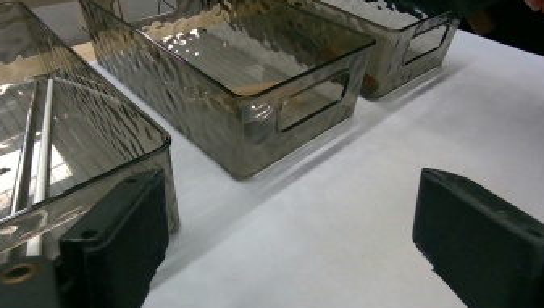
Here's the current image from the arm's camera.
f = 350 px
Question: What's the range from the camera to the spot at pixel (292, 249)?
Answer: Roughly 0.23m.

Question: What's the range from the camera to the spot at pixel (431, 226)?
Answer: Roughly 0.09m.

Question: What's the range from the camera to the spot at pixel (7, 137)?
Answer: Roughly 0.29m.

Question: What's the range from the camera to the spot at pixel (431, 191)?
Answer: Roughly 0.09m.

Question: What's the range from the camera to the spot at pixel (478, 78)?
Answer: Roughly 0.43m.

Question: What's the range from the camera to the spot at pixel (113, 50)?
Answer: Roughly 0.34m.

